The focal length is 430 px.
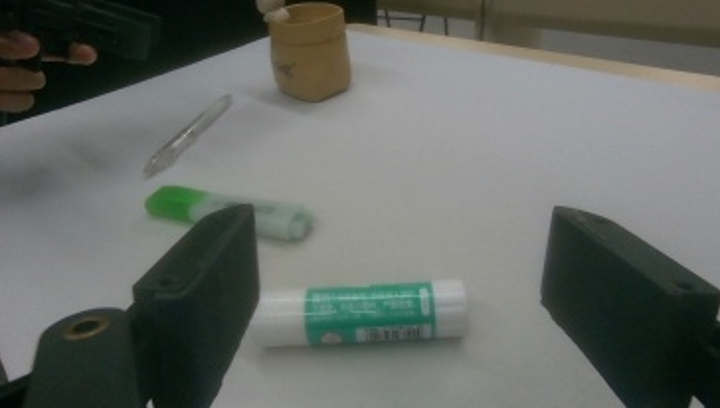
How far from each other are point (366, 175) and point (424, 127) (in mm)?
83

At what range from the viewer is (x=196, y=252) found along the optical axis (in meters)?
0.080

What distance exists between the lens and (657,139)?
0.320 meters

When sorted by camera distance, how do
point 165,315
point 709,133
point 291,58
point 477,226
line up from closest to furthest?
1. point 165,315
2. point 477,226
3. point 709,133
4. point 291,58

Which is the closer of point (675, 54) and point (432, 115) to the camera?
point (432, 115)

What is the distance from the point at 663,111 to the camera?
0.352m

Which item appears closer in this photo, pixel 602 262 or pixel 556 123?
pixel 602 262

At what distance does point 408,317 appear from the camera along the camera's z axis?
187 mm

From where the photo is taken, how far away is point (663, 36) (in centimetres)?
135.7

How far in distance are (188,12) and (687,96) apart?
3.057 feet

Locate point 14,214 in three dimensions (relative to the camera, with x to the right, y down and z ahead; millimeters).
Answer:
(-256, 8, 316)

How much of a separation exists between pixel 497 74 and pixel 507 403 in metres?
0.352

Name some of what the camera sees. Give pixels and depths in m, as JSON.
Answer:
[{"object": "highlighter", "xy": [281, 218], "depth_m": 0.262}, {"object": "glue stick", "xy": [359, 313], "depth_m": 0.189}]

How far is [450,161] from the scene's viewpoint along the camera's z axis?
0.321 metres

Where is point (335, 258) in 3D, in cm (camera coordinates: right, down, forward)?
(-1.4, 3.2, 25.1)

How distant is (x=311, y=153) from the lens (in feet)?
1.148

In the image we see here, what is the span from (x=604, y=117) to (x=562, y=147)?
0.064m

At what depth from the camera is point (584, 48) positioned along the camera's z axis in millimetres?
1514
